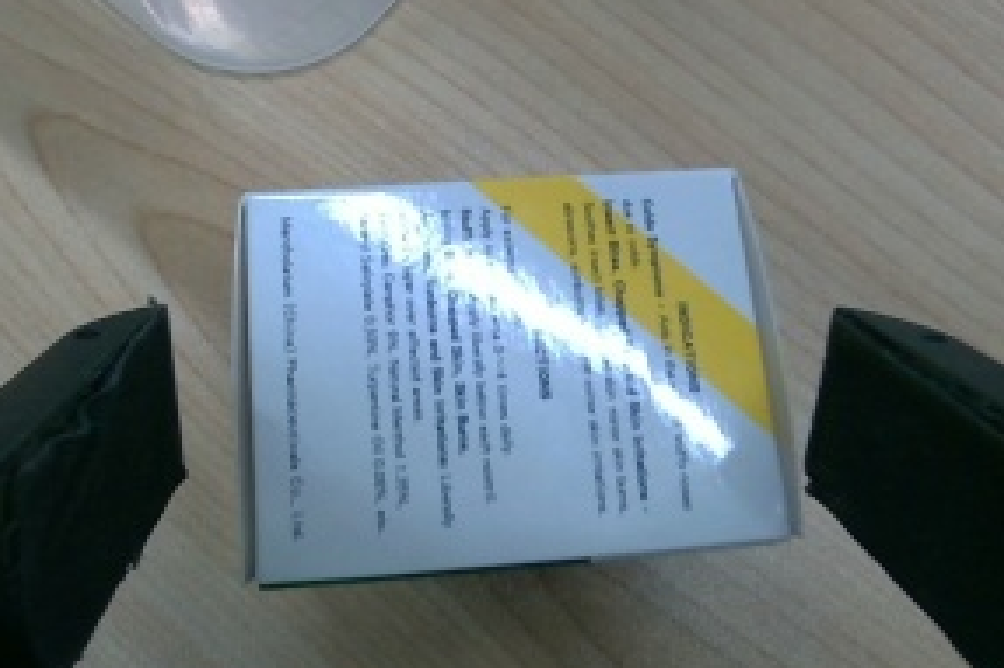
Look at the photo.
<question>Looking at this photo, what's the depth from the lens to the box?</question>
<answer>3.3 inches</answer>
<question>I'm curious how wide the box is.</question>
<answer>1.7 inches</answer>
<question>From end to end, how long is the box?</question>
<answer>2.4 inches</answer>
